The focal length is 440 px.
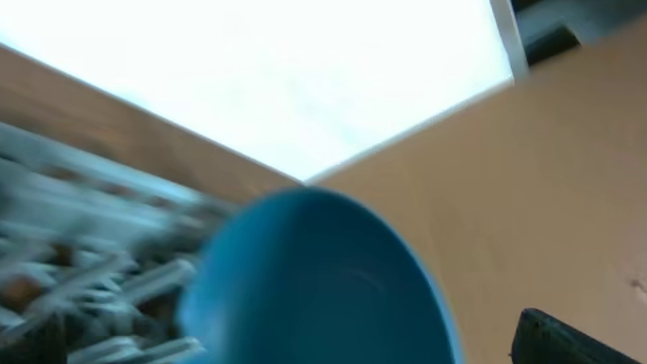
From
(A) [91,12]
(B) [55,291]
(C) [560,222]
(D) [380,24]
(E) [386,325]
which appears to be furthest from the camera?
(C) [560,222]

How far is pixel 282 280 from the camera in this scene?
294 mm

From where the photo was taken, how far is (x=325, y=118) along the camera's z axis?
571 mm

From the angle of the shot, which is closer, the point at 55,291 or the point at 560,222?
the point at 55,291

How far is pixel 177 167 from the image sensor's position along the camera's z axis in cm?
46.4

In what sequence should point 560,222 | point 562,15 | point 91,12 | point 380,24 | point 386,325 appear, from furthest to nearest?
point 562,15
point 560,222
point 380,24
point 91,12
point 386,325

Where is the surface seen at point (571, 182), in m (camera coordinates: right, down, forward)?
(0.291, 0.001, 0.530)

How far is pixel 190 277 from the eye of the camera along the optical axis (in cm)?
29.5

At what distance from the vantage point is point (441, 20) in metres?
0.467

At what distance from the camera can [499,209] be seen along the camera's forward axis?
564 mm

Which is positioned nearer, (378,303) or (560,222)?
(378,303)

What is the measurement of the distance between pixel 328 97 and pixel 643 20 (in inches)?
14.88

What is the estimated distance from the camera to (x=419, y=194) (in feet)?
2.050

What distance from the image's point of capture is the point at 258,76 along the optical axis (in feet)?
1.525

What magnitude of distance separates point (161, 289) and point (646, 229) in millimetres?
494

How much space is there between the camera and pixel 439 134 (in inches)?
24.86

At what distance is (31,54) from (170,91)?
5.09 inches

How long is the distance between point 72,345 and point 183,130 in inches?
11.30

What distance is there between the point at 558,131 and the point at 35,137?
21.70 inches

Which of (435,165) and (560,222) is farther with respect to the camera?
(435,165)

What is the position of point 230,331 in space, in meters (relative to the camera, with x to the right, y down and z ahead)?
(-0.066, 0.105, 0.300)

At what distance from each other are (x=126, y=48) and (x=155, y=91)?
65mm

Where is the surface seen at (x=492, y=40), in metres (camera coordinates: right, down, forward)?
(0.194, -0.163, 0.518)
